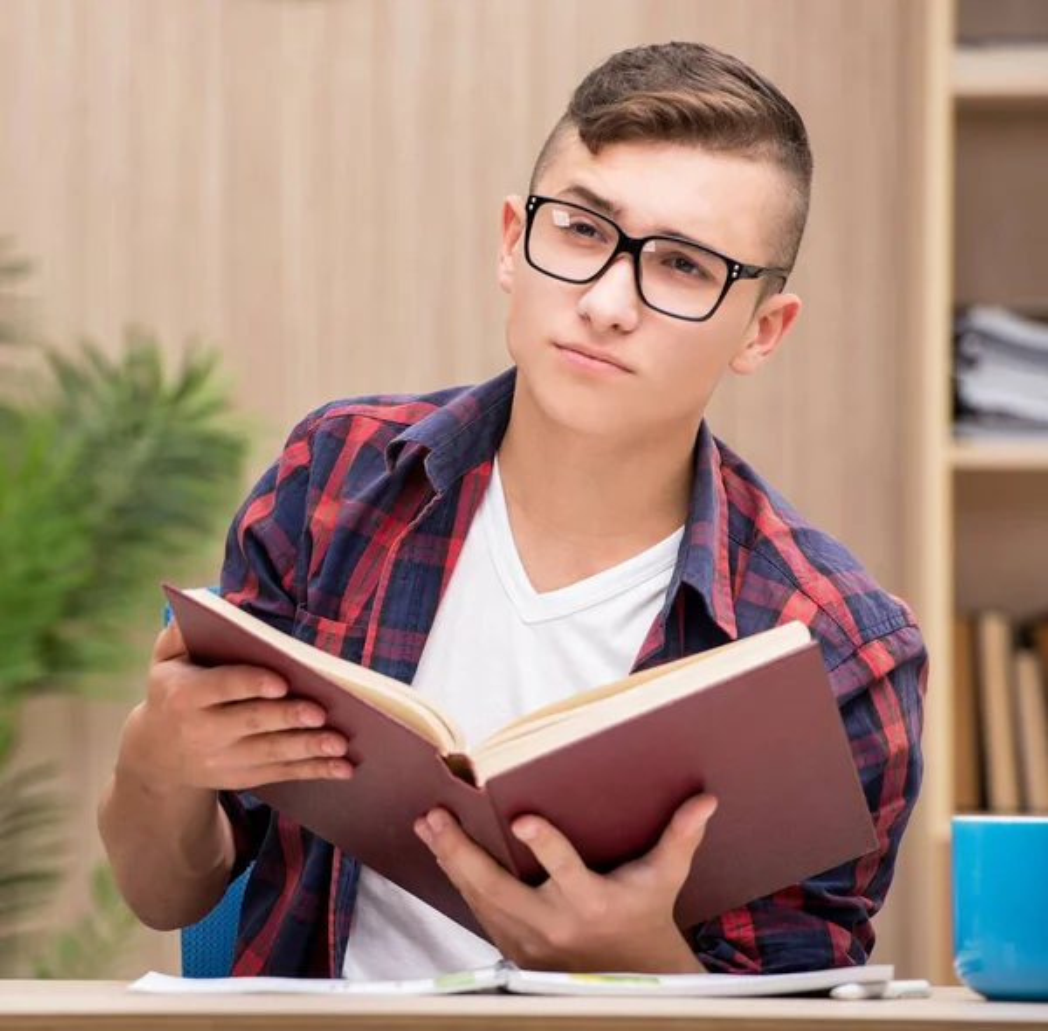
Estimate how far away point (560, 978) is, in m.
1.798
